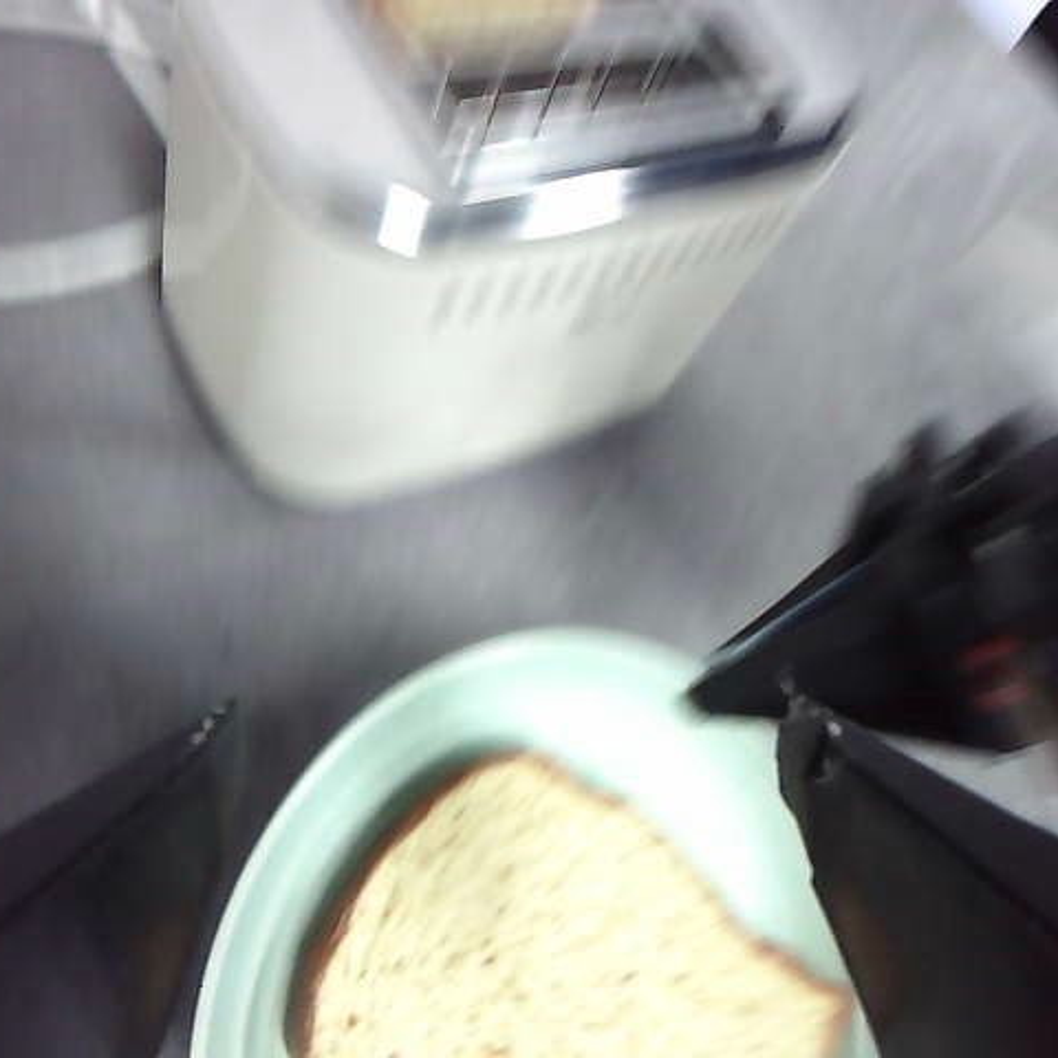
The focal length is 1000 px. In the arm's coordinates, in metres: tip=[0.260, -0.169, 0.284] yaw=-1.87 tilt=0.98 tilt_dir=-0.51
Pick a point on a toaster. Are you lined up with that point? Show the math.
Toaster: at (389, 331)
Where the gripper would land if it went straight down: (284, 1024)
Gap right in the picture ~ -0.005 m, after correcting for the viewing angle (in raw pixels, the point is right of the landing spot)
Gap up in the picture ~ 0.195 m
Picture right, in the arm's axes = (cos(yaw), sin(yaw)) = (cos(-1.87), sin(-1.87)) = (-0.295, -0.956)
Picture up, in the arm's axes = (-sin(yaw), cos(yaw)) = (0.956, -0.295)
Move = gap right * picture right + gap up * picture up = -0.005 * (-0.295, -0.956) + 0.195 * (0.956, -0.295) = (0.188, -0.053) m
Target = tip + move = (0.260, -0.169) + (0.188, -0.053) = (0.448, -0.222) m
Distance to move = sqrt(0.188**2 + (-0.053)**2) = 0.195 m
Lined up (within 0.02 m)? 0.195 >= 0.02, so no
